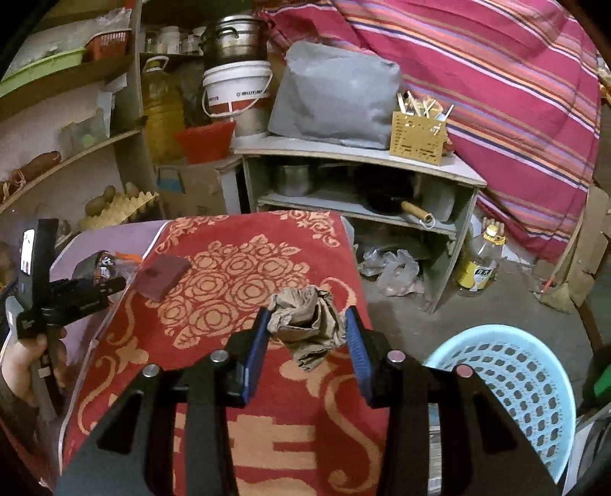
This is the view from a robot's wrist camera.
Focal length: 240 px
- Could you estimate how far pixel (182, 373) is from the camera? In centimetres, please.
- 6.8 cm.
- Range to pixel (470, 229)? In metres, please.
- 0.907 m.
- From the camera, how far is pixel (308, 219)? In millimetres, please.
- 412 mm.
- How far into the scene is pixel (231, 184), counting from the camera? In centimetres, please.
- 71.2 cm.
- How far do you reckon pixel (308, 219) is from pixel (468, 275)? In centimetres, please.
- 82.3 cm.
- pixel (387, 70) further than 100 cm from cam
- No.
